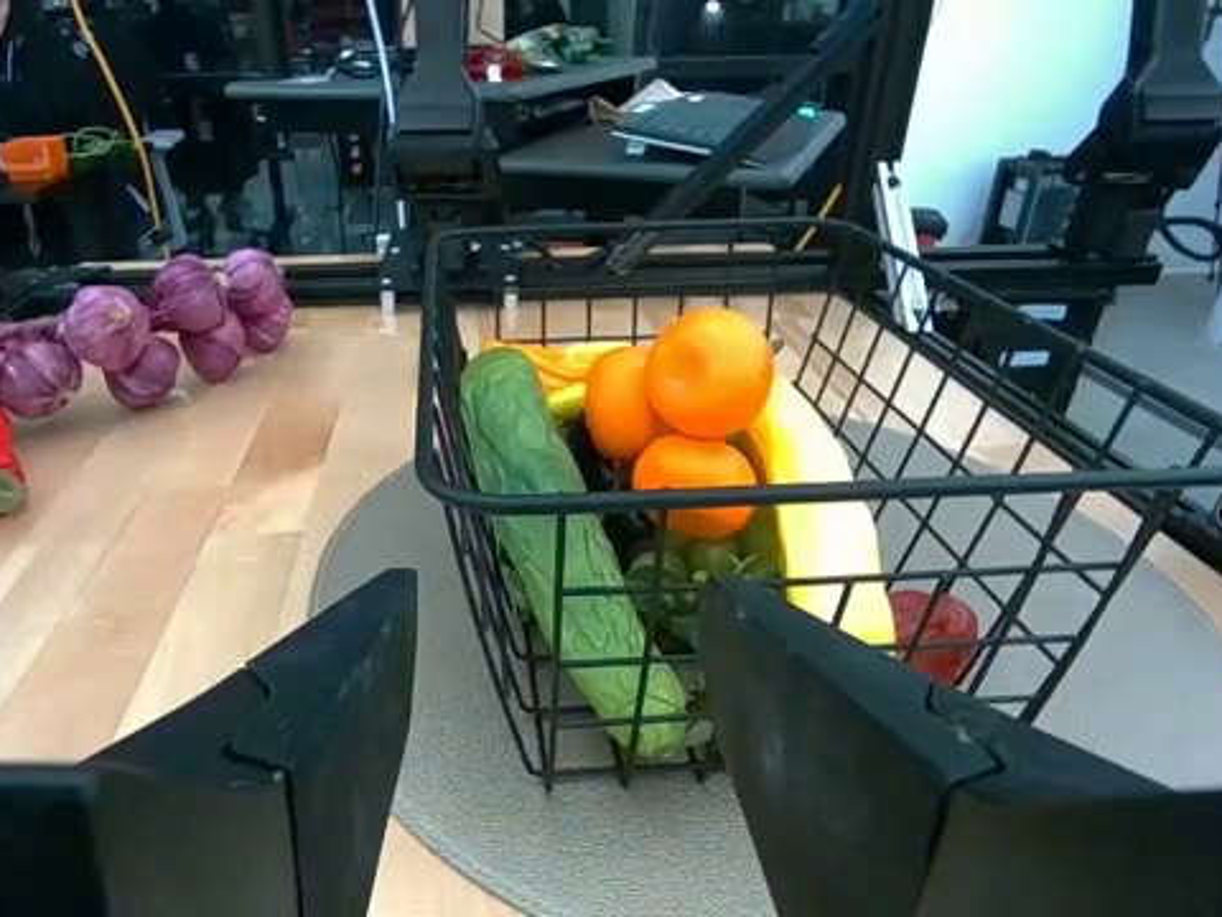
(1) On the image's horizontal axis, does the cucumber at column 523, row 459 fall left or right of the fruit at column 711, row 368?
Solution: left
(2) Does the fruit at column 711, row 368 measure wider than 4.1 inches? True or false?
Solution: False
